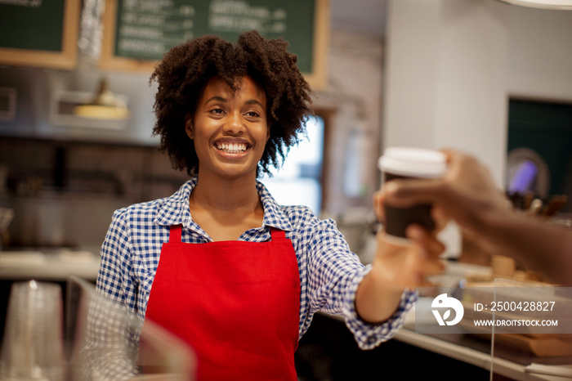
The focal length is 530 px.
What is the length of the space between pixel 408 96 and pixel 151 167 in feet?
9.19

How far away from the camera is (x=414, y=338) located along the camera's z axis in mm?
1904

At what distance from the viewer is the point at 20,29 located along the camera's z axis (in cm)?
299

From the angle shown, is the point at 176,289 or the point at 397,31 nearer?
the point at 176,289

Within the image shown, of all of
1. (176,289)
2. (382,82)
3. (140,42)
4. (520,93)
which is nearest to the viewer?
(176,289)

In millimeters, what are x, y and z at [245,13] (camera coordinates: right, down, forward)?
(-243, -1062, 3209)

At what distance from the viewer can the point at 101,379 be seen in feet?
2.34

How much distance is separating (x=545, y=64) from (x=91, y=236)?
3846 mm

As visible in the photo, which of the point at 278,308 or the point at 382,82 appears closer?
the point at 278,308

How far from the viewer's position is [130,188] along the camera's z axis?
5129mm

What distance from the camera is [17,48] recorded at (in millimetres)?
2986

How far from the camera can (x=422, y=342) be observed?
1860 millimetres

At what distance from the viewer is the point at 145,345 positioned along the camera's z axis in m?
0.66

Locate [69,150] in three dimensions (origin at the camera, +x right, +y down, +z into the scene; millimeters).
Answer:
(-2034, -373, 5031)

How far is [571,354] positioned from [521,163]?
3.19 meters

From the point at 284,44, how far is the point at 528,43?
3.35m

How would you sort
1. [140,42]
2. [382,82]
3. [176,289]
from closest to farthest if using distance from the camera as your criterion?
[176,289]
[140,42]
[382,82]

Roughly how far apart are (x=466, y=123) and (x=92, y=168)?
346 centimetres

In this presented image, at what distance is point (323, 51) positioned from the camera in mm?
3199

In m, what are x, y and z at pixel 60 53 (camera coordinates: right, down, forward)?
(-1.26, -0.77, 3.00)

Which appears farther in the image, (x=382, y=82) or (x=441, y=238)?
(x=382, y=82)

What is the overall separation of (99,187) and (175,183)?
71 cm

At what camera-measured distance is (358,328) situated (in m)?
0.99
